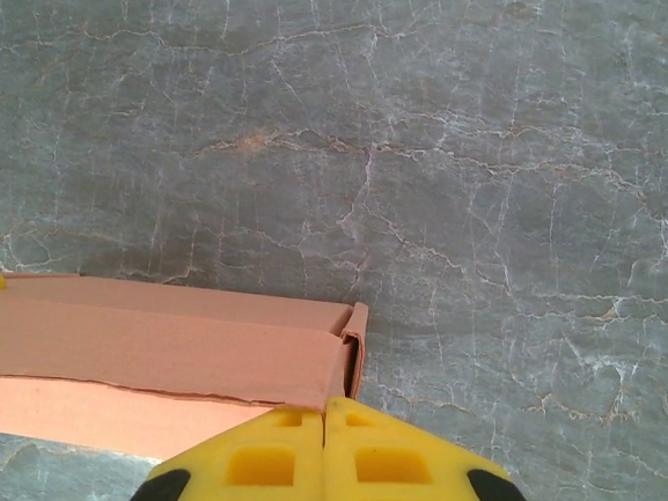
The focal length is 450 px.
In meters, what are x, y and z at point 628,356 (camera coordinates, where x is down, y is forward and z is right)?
(0.051, 0.217, 0.141)

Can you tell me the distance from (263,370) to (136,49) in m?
0.223

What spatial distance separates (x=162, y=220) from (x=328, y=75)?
11.4 cm

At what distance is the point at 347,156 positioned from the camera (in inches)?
9.08

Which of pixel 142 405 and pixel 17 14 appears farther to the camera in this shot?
pixel 17 14

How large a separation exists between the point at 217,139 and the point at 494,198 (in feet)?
0.476

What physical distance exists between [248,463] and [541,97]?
0.734 ft

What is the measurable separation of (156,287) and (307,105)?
119 millimetres

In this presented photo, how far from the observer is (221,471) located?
0.065 meters

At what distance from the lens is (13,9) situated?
0.807ft

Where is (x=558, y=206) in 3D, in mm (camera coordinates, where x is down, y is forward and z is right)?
(-22, 223, 111)

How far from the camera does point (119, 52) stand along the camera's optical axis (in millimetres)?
241

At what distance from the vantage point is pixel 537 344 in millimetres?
220

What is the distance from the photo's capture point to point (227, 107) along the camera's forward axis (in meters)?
0.236

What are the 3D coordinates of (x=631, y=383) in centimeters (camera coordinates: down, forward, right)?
(6.4, 21.7, 14.2)

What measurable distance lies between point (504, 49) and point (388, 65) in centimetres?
5.9

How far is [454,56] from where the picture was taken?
0.757ft

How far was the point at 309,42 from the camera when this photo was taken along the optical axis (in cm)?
23.5

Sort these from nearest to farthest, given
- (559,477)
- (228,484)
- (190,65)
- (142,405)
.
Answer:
(228,484)
(142,405)
(559,477)
(190,65)

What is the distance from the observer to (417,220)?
22.7 cm

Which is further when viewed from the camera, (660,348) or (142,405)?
(660,348)

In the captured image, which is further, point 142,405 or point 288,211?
point 288,211

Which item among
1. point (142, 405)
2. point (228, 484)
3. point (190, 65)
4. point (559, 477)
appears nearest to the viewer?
point (228, 484)
